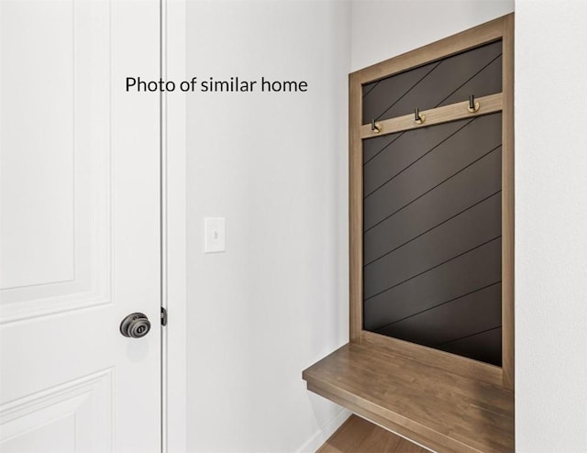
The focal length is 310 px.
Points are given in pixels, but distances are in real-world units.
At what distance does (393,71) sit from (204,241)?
4.32 ft

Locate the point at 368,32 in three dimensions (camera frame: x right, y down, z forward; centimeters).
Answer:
(41, -107, 173)

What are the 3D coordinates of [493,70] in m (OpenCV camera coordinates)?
(0.86, -0.67, 1.34)

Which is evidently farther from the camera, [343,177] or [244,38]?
[343,177]

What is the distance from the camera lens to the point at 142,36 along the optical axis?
860 millimetres

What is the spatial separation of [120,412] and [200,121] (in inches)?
34.3

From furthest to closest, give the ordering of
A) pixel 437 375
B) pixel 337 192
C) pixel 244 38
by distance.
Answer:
pixel 337 192 → pixel 437 375 → pixel 244 38

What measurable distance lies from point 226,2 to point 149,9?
314 millimetres

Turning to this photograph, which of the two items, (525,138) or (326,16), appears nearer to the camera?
(525,138)

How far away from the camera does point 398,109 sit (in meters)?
1.62

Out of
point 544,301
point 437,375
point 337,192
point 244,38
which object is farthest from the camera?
point 337,192

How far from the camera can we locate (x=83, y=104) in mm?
779

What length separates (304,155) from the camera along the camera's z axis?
1456 mm

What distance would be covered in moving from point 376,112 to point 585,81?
3.41 feet

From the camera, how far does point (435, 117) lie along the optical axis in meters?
1.49

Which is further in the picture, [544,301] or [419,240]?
[419,240]

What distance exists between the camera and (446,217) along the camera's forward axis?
148cm

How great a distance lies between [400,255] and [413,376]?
0.57m

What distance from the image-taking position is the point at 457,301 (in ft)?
4.79

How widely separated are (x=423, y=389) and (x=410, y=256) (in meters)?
0.61

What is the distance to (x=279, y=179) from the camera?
132 cm

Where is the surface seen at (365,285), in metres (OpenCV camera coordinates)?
(0.41, 0.33, 1.77)

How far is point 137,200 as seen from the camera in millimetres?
860
